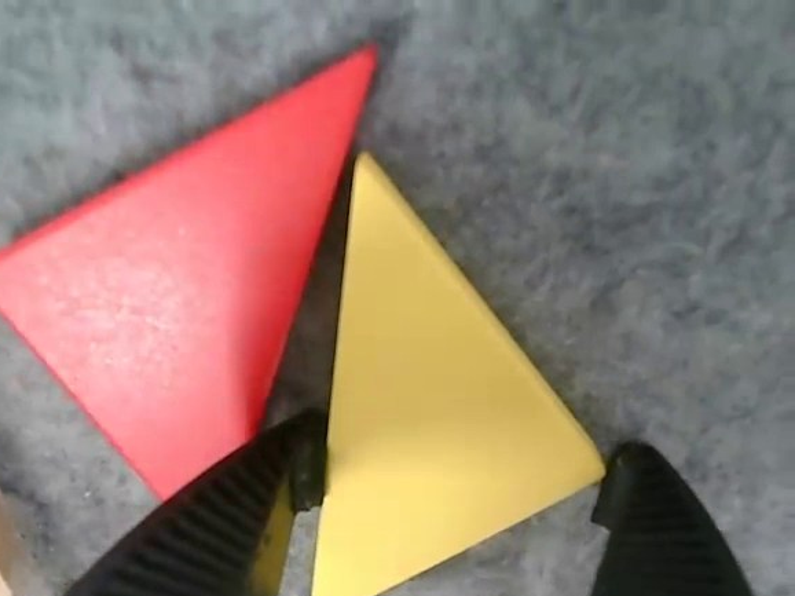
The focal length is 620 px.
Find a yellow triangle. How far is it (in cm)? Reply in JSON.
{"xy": [454, 443], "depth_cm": 10.9}
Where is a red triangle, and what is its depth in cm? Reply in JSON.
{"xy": [154, 295], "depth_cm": 10.0}
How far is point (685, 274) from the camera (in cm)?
9.8
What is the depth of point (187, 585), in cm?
8.3
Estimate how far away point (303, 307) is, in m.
0.106
